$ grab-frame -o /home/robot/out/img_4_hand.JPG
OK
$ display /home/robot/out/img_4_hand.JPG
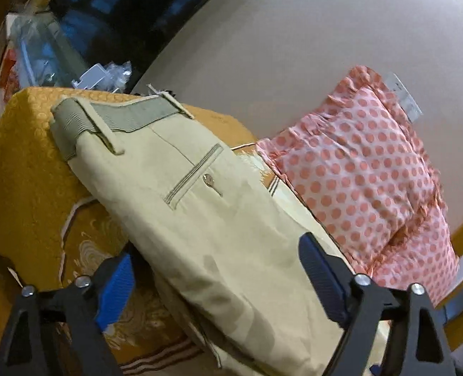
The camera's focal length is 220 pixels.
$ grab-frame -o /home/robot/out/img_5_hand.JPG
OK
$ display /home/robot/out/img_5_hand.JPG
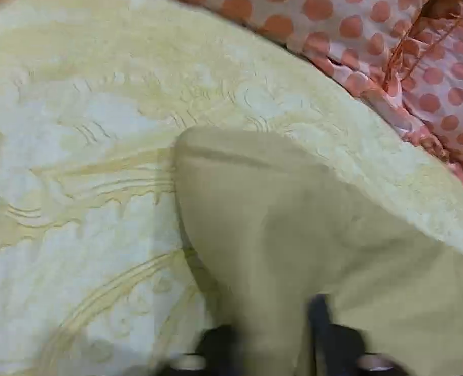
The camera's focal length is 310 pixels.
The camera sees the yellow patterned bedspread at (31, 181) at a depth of 10.9cm.
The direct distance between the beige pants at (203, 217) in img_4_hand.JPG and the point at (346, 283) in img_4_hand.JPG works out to 11.2cm.
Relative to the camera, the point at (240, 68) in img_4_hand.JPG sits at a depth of 64.7cm.
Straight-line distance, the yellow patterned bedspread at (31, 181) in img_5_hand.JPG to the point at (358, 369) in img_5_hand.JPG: 13.4cm.
